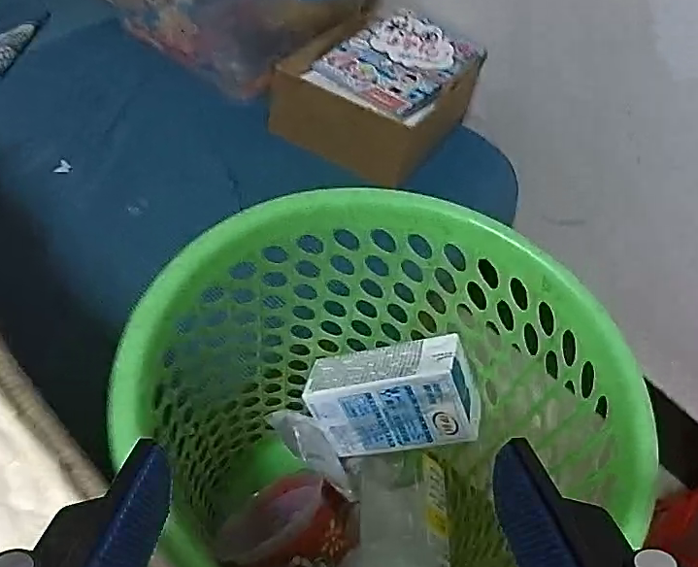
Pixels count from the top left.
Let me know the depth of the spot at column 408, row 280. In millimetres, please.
391 millimetres.
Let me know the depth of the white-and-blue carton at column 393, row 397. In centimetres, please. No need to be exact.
38 centimetres.
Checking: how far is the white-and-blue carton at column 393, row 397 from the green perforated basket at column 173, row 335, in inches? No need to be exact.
6 inches.
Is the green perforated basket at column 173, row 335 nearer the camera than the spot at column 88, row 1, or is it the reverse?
The green perforated basket at column 173, row 335.
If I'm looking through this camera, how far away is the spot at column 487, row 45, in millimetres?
847 millimetres.
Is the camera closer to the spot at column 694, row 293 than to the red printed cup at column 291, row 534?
Nope.
